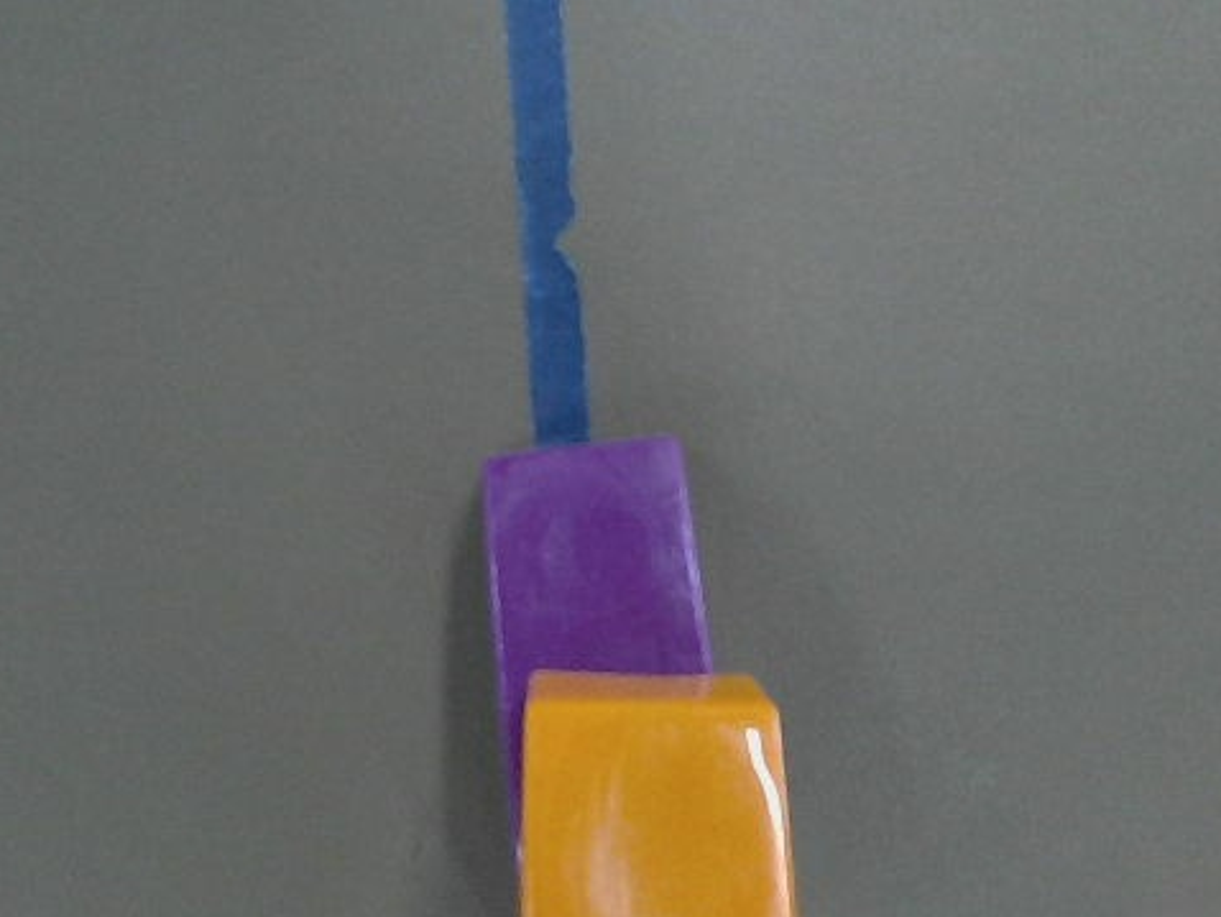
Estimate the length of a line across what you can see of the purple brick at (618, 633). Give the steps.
True span: about 3.2 cm
Opposite edges: (496, 646), (705, 624)
Apparent span = sqrt((705 - 496)^2 + (646 - 624)^2) = 210 px
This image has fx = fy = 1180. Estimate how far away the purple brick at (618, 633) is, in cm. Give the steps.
Distance = focal length * true span / apparent span = 1180 * 3.2 / 210 = 18.0 cm
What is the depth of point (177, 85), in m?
0.202
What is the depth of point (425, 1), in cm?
20.3
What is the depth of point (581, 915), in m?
0.142
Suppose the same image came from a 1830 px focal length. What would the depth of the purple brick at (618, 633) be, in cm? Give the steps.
Distance = focal length * true span / apparent span = 1830 * 3.2 / 210 = 27.9 cm
